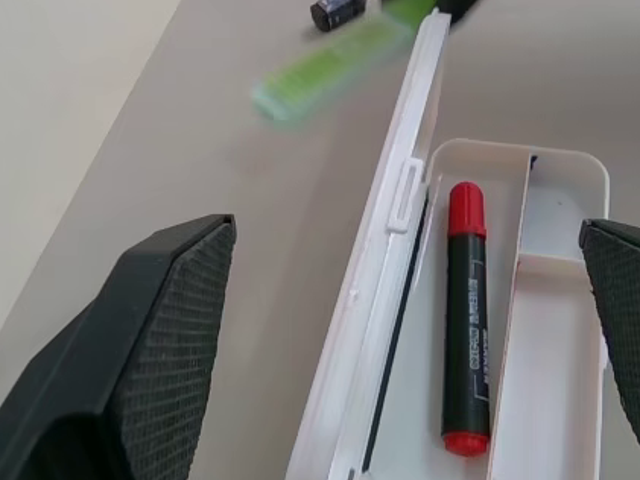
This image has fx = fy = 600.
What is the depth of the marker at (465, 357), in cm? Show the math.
Actual size ~ 12.1 cm
Edges: (465, 183), (465, 456)
Size in pixels = 456 - 183 = 273 px
Distance = focal length * actual size / size in pixels = 600 * 12.1 / 273 = 26.6 cm
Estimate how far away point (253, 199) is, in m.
0.32
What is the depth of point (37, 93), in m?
0.38
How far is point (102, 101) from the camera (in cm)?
37.2
